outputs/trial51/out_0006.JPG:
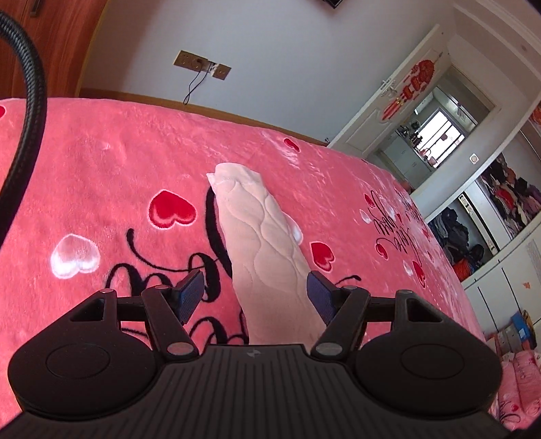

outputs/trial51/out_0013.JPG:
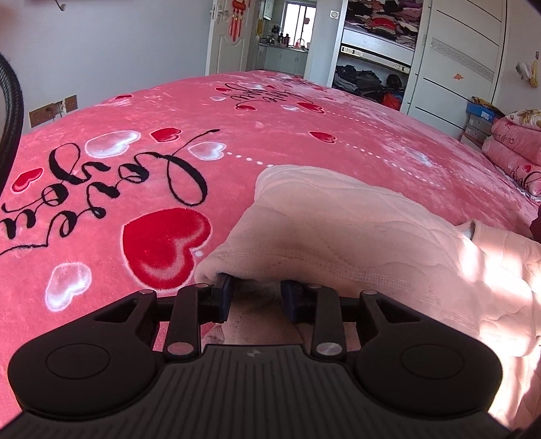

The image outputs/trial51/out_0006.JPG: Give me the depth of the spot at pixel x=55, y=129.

7.6 inches or so.

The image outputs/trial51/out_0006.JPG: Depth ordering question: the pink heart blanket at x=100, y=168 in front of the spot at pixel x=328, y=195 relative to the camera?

yes

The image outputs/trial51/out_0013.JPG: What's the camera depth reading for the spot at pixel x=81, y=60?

Maybe 34.7 inches.

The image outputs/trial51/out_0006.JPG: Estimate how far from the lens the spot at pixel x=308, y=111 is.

Around 70.0 inches.

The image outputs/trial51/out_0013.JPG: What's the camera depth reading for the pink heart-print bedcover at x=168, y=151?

The camera is 11.9 inches from the pink heart-print bedcover at x=168, y=151.

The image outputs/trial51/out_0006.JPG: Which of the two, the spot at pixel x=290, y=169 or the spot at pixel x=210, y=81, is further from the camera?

The spot at pixel x=210, y=81 is more distant.

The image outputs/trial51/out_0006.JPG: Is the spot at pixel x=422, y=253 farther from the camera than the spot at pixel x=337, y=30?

no

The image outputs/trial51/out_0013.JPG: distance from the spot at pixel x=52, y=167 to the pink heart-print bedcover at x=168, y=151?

Around 6.6 inches, point to point.

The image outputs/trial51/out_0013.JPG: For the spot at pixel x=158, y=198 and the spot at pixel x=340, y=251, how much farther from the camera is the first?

Around 3.9 inches deeper.

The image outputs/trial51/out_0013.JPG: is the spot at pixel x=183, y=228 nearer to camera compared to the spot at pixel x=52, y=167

yes

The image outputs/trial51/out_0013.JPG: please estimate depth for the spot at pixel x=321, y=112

It's about 23.7 inches away.

